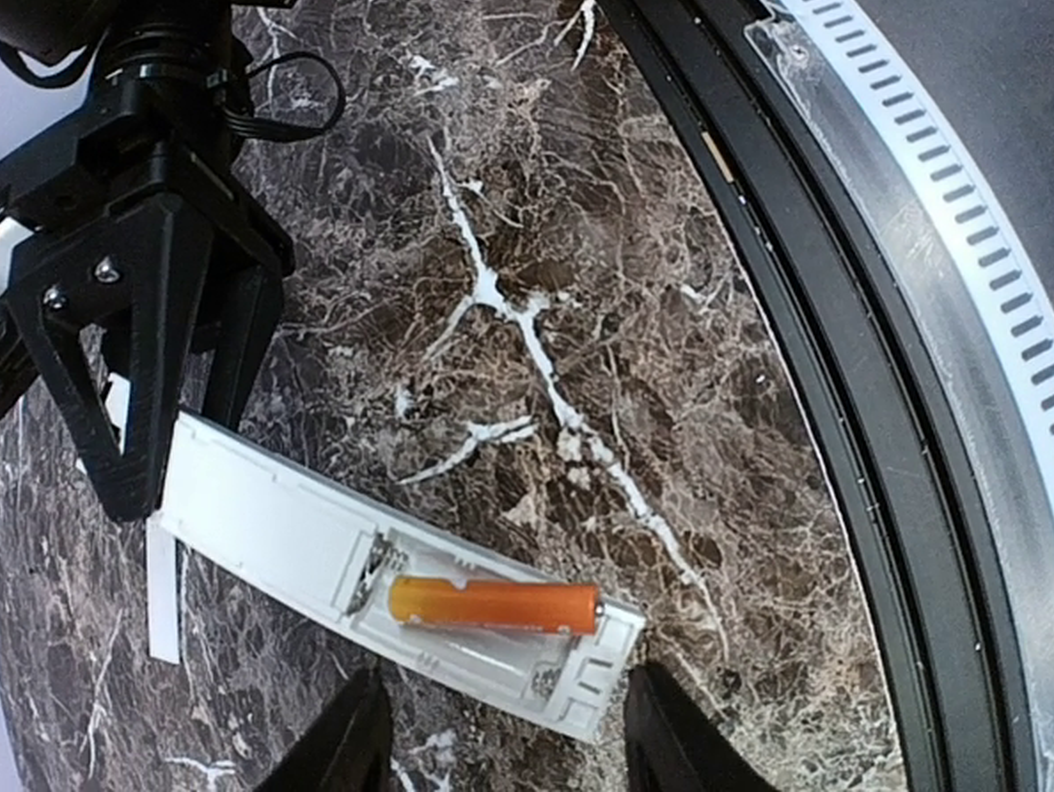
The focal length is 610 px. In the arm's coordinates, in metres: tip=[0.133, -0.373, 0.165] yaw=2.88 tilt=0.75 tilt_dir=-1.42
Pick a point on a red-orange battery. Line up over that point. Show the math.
Red-orange battery: at (563, 609)
Going straight down, the gripper lands at: (547, 663)
Error right in the image ≈ 0.005 m
Error up in the image ≈ 0.013 m
Image right, in the arm's axes = (cos(yaw), sin(yaw)) = (cos(2.88), sin(2.88)) = (-0.966, 0.259)
Image up, in the arm's axes = (-sin(yaw), cos(yaw)) = (-0.259, -0.966)
Move = error right × image right + error up × image up = 0.005 × (-0.966, 0.259) + 0.013 × (-0.259, -0.966) = (-0.008, -0.011) m
Goal = tip + move = (0.133, -0.373) + (-0.008, -0.011) = (0.125, -0.384) m
Length of the move = √((-0.008)² + (-0.011)²) = 0.014 m
Already lined up (within 0.02 m)? 0.014 < 0.02, so yes
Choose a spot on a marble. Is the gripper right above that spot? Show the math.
Marble: at (527, 356)
Going straight down, the gripper lands at: (547, 663)
Error right in the image ≈ -0.044 m
Error up in the image ≈ 0.103 m
Image right, in the arm's axes = (cos(yaw), sin(yaw)) = (cos(2.88), sin(2.88)) = (-0.966, 0.259)
Image up, in the arm's axes = (-sin(yaw), cos(yaw)) = (-0.259, -0.966)
Move = error right × image right + error up × image up = -0.044 × (-0.966, 0.259) + 0.103 × (-0.259, -0.966) = (0.016, -0.111) m
Goal = tip + move = (0.133, -0.373) + (0.016, -0.111) = (0.149, -0.484) m
Length of the move = √(0.016² + (-0.111)²) = 0.112 m
Lined up (within 0.02 m)? 0.112 ≥ 0.02, so no
